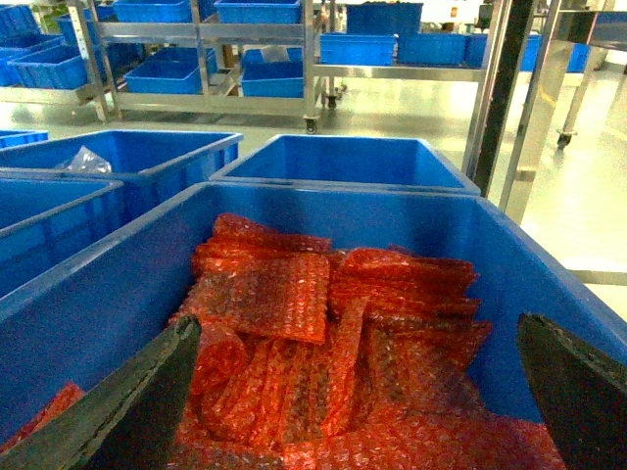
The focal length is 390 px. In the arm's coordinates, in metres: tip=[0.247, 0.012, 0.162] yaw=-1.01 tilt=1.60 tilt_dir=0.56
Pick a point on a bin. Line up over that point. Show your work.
Bin: at (118, 283)
Spot straight below the gripper: below the image
Gap right in the image ≈ -0.163 m
Gap up in the image ≈ 0.170 m
Image right, in the arm's axes = (cos(yaw), sin(yaw)) = (cos(-1.01), sin(-1.01)) = (0.532, -0.847)
Image up, in the arm's axes = (-sin(yaw), cos(yaw)) = (0.847, 0.532)
Move = gap right × image right + gap up × image up = -0.163 × (0.532, -0.847) + 0.170 × (0.847, 0.532) = (0.057, 0.229) m
Target = tip + move = (0.247, 0.012) + (0.057, 0.229) = (0.304, 0.241) m
Distance to move = √(0.057² + 0.229²) = 0.236 m
Lined up before the move (within 0.02 m)? 0.236 ≥ 0.02, so no
